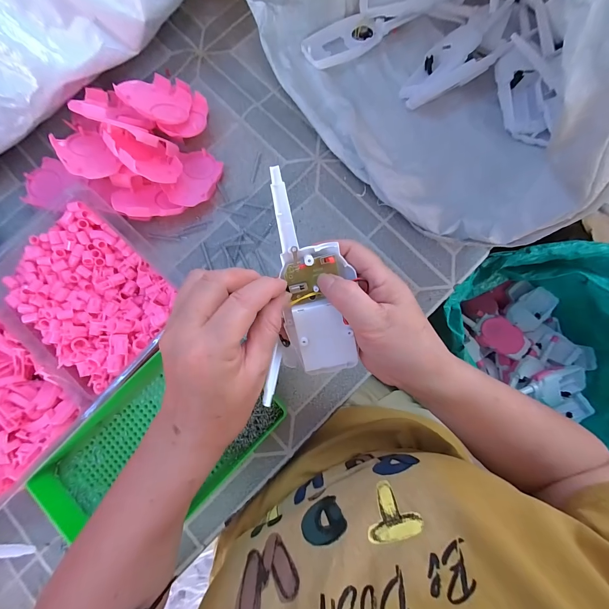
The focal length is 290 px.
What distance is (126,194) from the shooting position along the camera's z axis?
352 mm

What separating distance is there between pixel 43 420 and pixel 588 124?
1.760 ft

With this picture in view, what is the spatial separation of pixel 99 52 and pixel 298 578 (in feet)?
1.763

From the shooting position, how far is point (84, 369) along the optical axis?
30.3 cm

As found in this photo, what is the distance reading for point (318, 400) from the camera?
0.339 m

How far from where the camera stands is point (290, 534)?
8.58 inches

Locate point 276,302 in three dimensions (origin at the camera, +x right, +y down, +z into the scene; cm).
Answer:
(-2.1, -0.1, 21.1)

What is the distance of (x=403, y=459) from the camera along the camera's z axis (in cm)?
24.9

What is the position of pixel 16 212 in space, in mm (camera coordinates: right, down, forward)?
(-390, -125, 391)

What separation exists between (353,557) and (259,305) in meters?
0.173

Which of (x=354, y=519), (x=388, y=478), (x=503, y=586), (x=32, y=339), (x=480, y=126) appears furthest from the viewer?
(x=480, y=126)

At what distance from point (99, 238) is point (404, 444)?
428 millimetres

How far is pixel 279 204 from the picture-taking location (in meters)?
0.208

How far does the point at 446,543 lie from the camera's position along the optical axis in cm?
17.8

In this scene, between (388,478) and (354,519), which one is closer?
(354,519)

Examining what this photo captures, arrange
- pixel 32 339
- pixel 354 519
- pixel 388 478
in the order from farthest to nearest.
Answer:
pixel 32 339
pixel 388 478
pixel 354 519

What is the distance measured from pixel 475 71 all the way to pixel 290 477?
0.541 m

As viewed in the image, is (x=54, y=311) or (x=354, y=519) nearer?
(x=354, y=519)

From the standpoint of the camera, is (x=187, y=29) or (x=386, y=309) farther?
(x=187, y=29)

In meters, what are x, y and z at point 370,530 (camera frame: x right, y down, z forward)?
(0.045, 0.154, 0.197)

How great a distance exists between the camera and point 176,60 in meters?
0.407

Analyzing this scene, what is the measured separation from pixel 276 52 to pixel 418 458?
0.498 m
